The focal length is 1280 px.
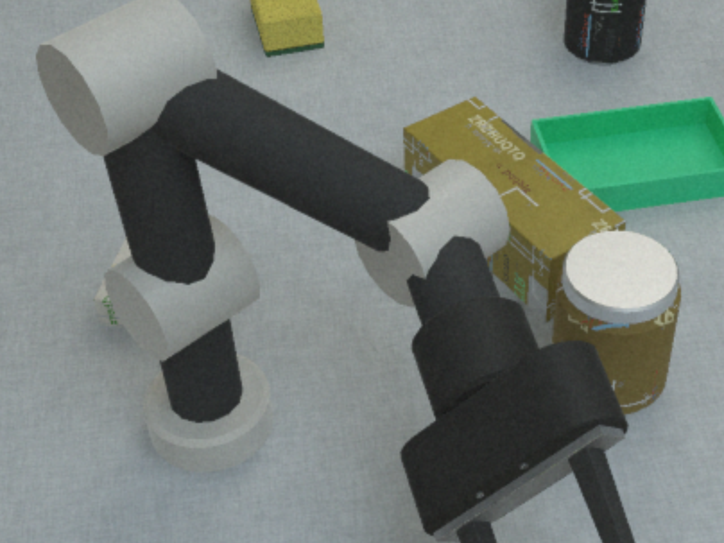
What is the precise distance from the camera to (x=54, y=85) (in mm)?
705

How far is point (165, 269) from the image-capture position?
0.776m

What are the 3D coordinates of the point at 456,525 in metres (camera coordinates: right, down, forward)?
(0.053, 0.145, 0.727)

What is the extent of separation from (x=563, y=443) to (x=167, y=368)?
0.289 m

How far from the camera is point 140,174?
0.728m

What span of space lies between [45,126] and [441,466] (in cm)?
61.0

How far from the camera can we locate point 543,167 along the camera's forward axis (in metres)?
0.997

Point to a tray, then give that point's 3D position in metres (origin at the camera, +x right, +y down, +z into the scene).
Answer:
(647, 153), at (0.248, -0.103, 1.103)

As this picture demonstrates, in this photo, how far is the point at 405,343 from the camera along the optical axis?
3.163 ft

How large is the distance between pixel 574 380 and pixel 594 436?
31 millimetres

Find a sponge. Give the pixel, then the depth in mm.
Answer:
(285, 11), 1217 mm

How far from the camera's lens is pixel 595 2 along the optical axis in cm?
115.3

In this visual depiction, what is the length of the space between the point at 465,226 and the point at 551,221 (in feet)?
0.645

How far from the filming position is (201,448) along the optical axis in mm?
866

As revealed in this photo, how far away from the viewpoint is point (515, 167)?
3.276ft

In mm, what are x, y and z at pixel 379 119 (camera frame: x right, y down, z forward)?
(15, -138, 1160)
